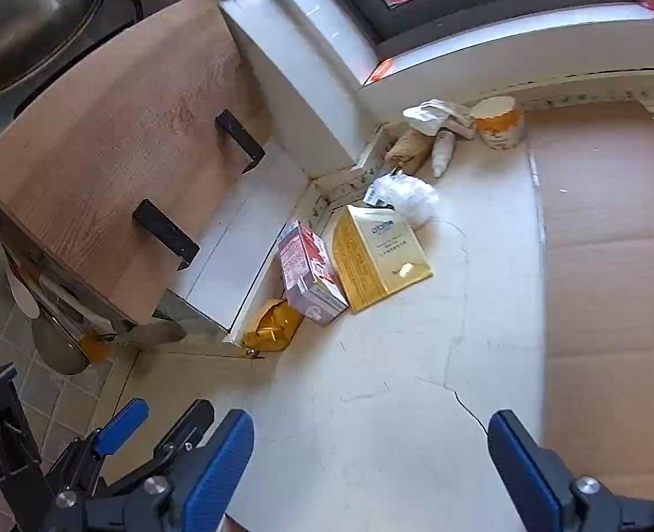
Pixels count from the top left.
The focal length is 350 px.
camera to the spot at pixel (324, 253) distance pls
Round it. Answer in a sentence. Answer: Its depth is about 40 centimetres.
camera to the spot at pixel (309, 53) distance pls
Round it. Answer in a sentence. Answer: Its depth is about 41 centimetres.
camera to the spot at pixel (493, 412) distance pls
Round it. Answer in a sentence. Answer: Its depth is about 19 centimetres.
camera to the spot at pixel (479, 479) distance pls
Round it. Answer in a sentence. Answer: Its depth is about 17 centimetres.
camera to the spot at pixel (219, 80) distance pls
Round it. Answer in a sentence. Answer: Its depth is about 33 centimetres.
camera to the spot at pixel (333, 498) distance pls
Round it. Answer in a sentence. Answer: Its depth is about 22 centimetres.
Say the depth of the spot at pixel (298, 83). Round it. Tell me briefly. Answer: Roughly 40 centimetres from the viewpoint.
